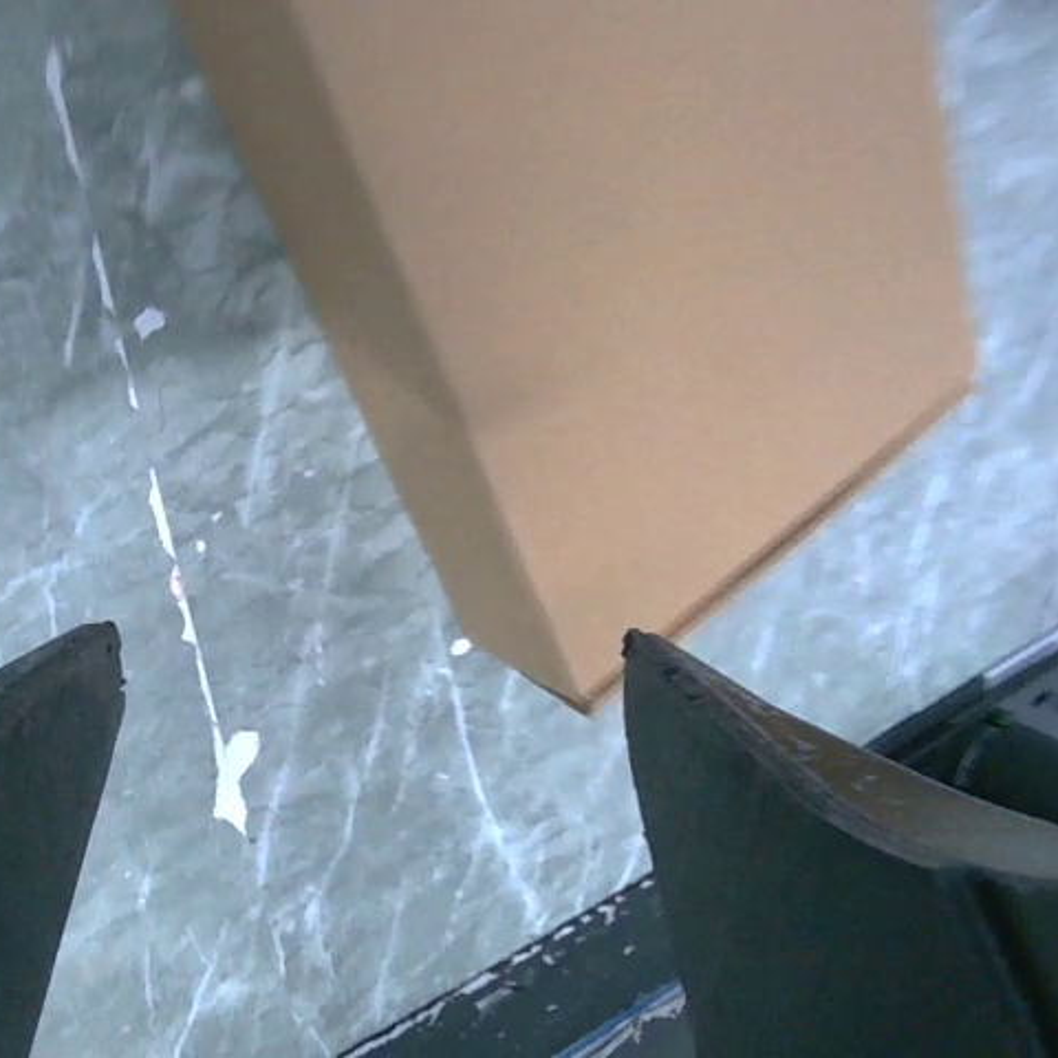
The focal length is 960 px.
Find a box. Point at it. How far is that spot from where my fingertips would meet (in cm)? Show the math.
Where the fingertips would meet: at (368, 647), depth ≈ 14.9 cm
Box: at (607, 197), depth ≈ 22.2 cm
Forward = object depth - fingertip depth = 22.2 - 14.9 = 7.3 cm
Right of the fingertips ≈ 5.3 cm
Down from the fingertips ≈ -9.6 cm
Distance = √(forward² + right² + down²) = √(7.3² + 5.3² + (-9.6)²) = 13.2 cm
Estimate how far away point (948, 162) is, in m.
0.281
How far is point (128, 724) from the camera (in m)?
0.261
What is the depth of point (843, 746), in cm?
9.6
